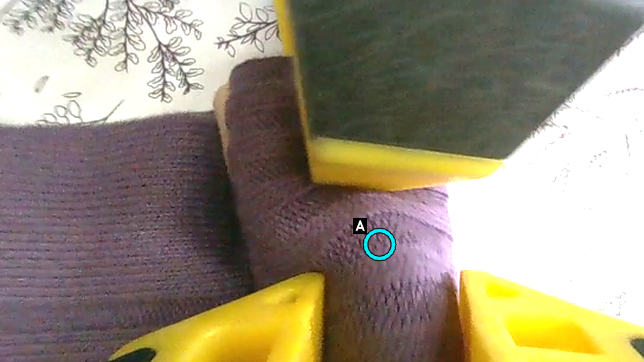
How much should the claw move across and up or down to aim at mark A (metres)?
Left: 0.002 m, up: 0.013 m
